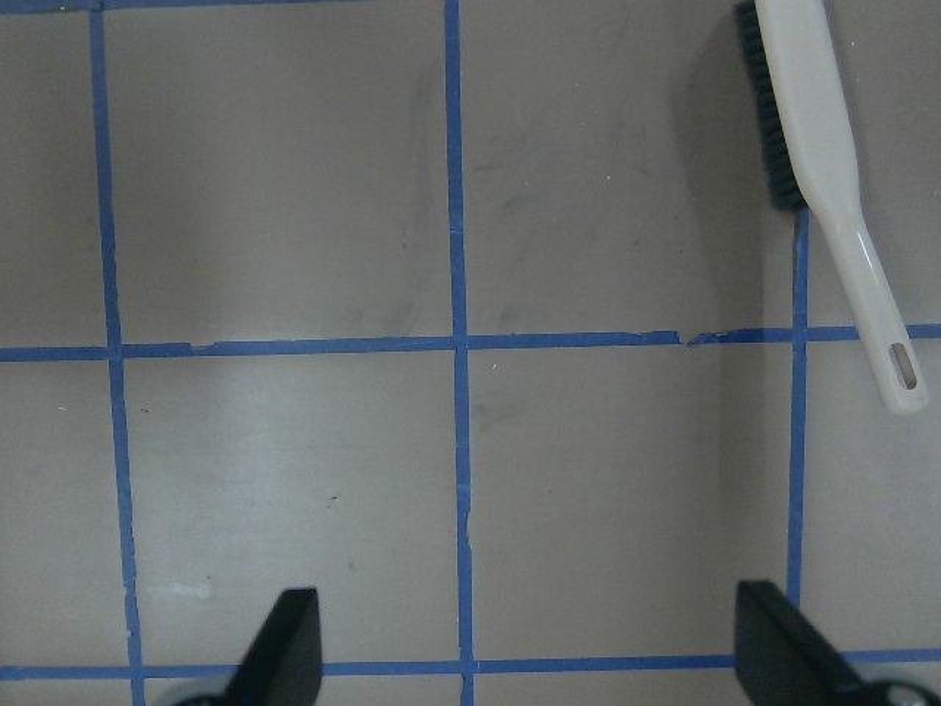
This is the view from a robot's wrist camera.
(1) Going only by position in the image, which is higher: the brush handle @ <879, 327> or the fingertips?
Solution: the brush handle @ <879, 327>
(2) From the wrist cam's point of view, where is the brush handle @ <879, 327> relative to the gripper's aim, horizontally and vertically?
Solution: right: 22.6 cm, up: 5.1 cm
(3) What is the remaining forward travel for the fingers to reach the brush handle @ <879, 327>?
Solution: 24.3 cm
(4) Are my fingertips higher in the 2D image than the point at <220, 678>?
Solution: yes
